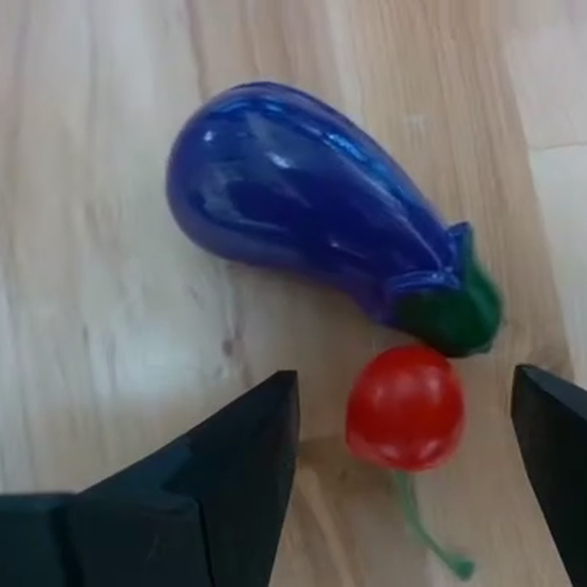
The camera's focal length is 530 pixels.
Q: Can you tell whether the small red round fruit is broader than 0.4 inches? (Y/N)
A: Y
